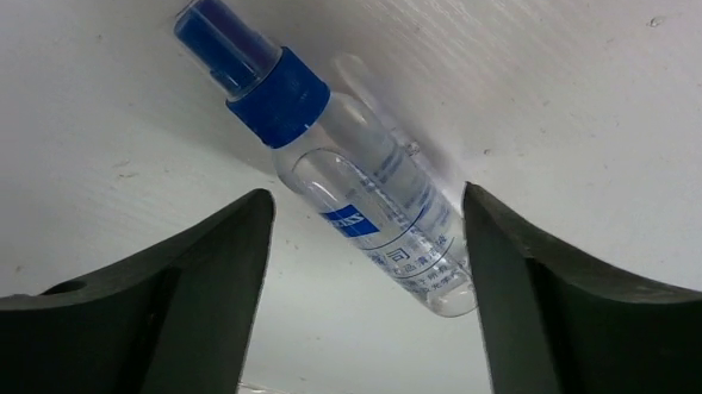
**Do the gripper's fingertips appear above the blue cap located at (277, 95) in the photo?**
No.

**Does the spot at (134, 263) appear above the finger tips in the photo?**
No.

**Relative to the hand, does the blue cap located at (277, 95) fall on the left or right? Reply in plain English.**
The blue cap located at (277, 95) is positioned to the gripper's left.

